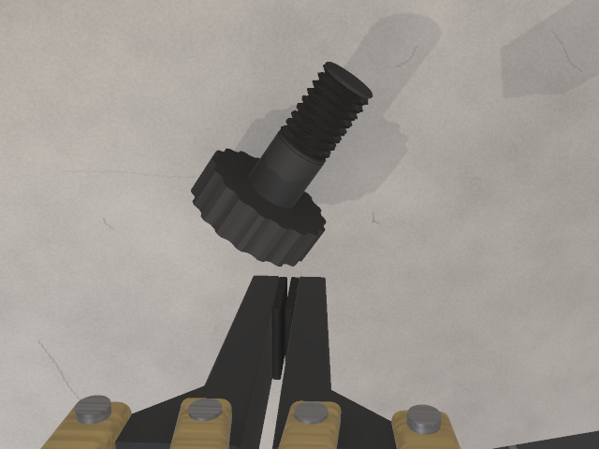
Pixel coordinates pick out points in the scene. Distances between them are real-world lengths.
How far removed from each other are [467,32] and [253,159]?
0.241 ft

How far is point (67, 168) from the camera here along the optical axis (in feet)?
0.662

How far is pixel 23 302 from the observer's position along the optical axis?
0.735 feet

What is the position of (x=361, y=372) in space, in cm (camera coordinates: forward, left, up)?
(25.6, -2.4, -5.7)

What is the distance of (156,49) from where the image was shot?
0.186 meters

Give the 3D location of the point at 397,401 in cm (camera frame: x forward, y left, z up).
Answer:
(26.6, -3.9, -7.2)

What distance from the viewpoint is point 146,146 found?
0.200m

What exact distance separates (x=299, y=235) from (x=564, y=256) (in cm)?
11.4

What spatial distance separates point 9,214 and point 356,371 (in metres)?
0.135

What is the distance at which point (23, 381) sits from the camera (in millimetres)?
241

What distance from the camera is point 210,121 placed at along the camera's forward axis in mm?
198

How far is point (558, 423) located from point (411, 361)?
0.081 metres

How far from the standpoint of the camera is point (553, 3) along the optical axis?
0.624ft

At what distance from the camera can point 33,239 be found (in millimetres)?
213

